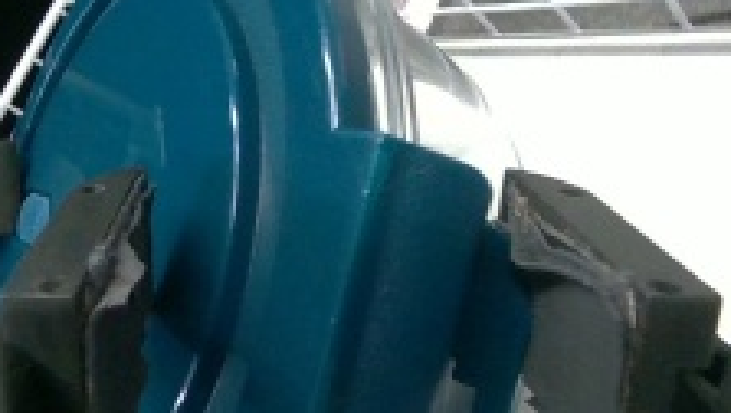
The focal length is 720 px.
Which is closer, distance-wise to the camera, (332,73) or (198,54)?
(332,73)

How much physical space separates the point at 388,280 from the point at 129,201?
34 mm

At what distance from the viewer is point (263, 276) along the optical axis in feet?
0.288

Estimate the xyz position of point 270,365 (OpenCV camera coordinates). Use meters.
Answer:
(-0.011, 0.019, 0.084)

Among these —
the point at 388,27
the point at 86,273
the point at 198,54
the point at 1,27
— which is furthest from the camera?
the point at 1,27

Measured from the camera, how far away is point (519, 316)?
93 millimetres

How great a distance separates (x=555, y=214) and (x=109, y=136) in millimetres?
104

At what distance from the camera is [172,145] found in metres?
0.118

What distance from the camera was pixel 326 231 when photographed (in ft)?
0.263

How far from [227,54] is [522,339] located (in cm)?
5.6

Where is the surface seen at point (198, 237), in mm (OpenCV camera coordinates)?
(-23, 4, 97)

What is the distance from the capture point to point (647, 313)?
0.072 metres

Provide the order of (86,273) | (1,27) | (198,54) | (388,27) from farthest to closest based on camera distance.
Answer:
(1,27) → (198,54) → (388,27) → (86,273)

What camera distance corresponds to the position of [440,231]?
0.082 metres

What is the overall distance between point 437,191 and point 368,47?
0.022 m

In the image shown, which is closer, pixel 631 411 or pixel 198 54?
pixel 631 411

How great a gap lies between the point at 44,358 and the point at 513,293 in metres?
0.056

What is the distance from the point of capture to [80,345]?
65 millimetres

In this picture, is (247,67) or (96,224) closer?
(96,224)

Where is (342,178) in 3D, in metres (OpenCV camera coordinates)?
(-0.003, -0.003, 0.079)

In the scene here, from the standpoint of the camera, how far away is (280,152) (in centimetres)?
9.0

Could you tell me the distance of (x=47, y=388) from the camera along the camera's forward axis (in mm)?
65
